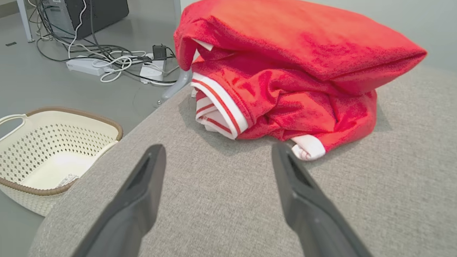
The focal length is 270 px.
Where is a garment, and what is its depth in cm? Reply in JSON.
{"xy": [291, 59], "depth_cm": 21.3}
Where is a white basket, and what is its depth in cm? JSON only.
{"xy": [35, 161], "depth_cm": 72.7}
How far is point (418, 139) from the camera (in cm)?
24.3
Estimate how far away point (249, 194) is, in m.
0.21
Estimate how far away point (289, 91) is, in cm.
23.1
